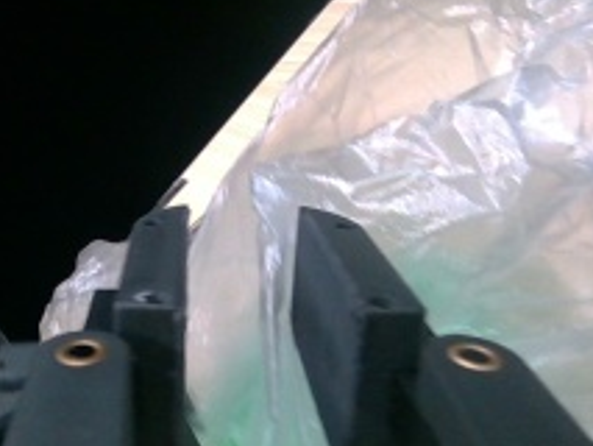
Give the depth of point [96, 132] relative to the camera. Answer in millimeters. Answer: 1064 mm
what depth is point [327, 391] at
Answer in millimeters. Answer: 90 mm
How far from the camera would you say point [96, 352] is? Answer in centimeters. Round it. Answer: 7 cm
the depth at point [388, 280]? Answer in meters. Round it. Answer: 0.09 m
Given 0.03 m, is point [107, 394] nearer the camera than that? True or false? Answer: false
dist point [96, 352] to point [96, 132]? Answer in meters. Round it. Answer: 1.07 m
